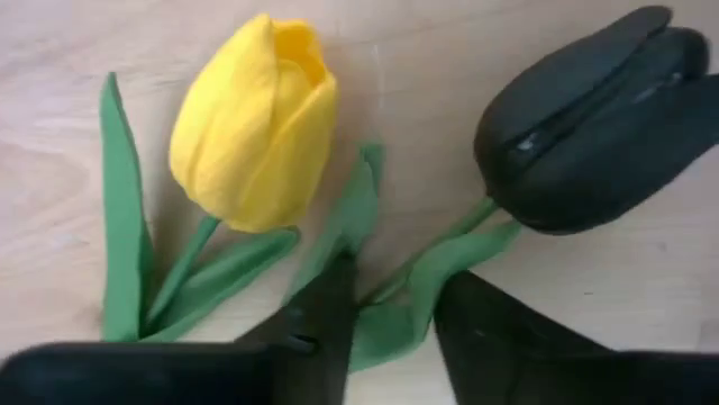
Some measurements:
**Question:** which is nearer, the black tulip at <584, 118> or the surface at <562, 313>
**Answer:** black tulip at <584, 118>

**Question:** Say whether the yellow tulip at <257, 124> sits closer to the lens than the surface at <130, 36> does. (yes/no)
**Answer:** yes

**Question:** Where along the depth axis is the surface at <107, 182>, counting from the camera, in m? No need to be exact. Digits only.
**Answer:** 0.09

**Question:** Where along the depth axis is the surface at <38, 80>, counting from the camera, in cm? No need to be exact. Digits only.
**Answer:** 10

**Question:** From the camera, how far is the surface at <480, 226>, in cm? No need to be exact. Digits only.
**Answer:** 9

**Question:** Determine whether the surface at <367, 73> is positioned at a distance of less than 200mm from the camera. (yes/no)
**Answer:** yes

